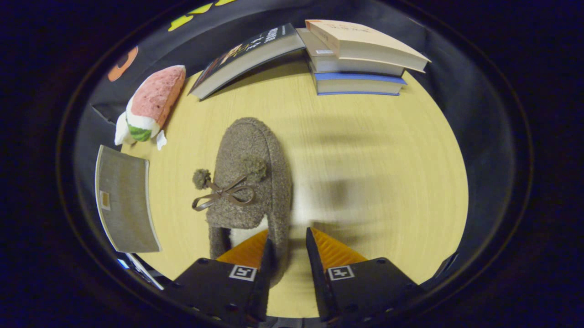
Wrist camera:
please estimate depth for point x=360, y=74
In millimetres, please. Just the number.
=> 172
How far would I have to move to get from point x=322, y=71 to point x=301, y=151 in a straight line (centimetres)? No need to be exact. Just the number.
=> 15
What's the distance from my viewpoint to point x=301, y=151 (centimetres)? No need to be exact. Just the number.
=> 19
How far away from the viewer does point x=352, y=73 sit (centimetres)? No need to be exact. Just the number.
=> 17
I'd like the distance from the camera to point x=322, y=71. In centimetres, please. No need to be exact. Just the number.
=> 18
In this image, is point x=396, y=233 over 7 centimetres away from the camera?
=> Yes
